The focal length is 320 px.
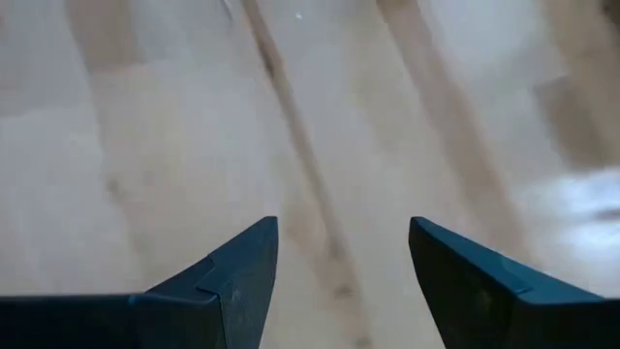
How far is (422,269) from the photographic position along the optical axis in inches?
3.72

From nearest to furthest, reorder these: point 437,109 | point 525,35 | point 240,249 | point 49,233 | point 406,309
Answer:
1. point 240,249
2. point 49,233
3. point 406,309
4. point 437,109
5. point 525,35

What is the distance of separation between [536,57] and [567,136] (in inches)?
2.40

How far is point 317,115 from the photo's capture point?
0.588 feet

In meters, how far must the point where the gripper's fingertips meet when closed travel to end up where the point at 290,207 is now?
0.06

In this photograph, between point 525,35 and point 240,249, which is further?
point 525,35

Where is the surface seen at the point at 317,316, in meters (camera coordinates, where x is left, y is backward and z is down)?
(-0.001, -0.158, 0.071)

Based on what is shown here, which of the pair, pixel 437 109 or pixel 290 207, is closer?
pixel 290 207

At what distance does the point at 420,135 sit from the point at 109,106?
0.561ft

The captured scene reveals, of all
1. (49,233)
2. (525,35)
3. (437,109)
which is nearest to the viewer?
(49,233)

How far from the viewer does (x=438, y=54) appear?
8.17 inches

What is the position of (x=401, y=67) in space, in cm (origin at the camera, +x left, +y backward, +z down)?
(-5.4, -19.9, -6.9)

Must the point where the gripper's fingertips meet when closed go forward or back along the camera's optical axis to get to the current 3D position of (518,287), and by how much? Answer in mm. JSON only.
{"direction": "back", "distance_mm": 49}

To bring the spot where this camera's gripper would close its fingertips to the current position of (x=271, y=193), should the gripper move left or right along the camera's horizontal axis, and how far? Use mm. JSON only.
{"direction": "left", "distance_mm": 34}

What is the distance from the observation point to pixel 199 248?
5.97 inches

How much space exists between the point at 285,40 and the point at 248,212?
0.10 meters

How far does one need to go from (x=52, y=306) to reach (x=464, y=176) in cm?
20.0

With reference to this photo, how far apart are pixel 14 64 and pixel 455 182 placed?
24.0 centimetres

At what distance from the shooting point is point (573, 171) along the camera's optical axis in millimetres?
215

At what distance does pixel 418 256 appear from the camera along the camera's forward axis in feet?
0.32

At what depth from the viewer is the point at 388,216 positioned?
177 millimetres

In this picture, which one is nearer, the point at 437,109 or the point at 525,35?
the point at 437,109

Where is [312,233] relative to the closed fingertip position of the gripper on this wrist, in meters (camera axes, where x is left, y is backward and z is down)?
(0.012, -0.056, 0.011)

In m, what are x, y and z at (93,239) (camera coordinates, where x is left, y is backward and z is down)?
(0.101, -0.142, 0.029)

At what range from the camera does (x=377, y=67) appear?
0.638 ft

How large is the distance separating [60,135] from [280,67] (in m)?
0.11

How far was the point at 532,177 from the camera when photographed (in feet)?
0.67
